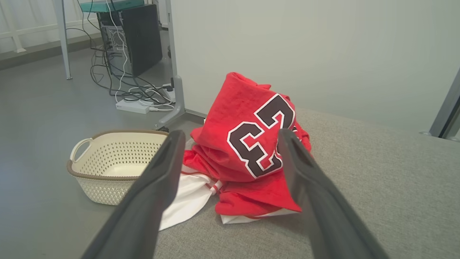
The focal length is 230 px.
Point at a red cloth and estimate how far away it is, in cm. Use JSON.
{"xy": [234, 155], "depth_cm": 25.5}
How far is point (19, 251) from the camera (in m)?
0.590
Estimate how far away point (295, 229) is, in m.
0.265
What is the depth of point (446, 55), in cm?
59.8
